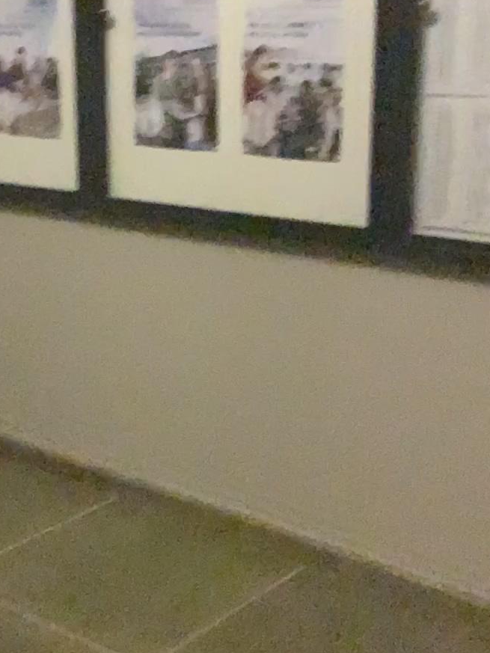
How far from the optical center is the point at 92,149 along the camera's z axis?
3427mm

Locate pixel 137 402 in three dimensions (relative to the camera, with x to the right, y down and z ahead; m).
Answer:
(-0.32, 0.23, 3.52)

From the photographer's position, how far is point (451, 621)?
2869 millimetres

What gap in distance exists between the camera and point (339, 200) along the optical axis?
9.72ft

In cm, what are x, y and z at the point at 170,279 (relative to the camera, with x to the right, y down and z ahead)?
(-21, -13, 335)

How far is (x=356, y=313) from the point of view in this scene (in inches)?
118

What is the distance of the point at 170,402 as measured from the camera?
3.44m

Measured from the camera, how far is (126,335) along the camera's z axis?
138 inches

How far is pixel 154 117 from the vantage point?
3.27 meters

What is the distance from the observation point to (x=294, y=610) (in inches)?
114

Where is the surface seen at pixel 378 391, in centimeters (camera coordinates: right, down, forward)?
(33, 16, 300)

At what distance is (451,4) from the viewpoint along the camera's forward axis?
8.69 ft
